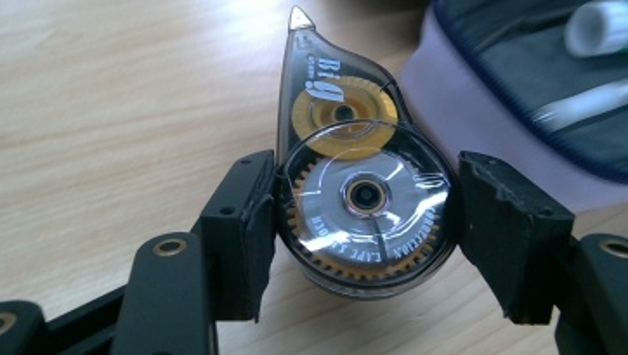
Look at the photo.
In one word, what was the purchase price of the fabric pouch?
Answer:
Unknown.
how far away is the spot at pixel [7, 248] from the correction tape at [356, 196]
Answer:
Close to 5 in.
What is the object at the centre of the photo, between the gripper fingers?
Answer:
It is a correction tape dispenser.
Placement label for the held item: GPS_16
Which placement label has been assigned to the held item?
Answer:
The placement label assigned to the held item is GPS_16.
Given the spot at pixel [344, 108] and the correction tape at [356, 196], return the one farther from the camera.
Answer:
The more distant is the spot at pixel [344, 108].
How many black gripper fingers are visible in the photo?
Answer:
Two gripper fingers.
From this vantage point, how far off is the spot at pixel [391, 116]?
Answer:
Approximately 5 in.
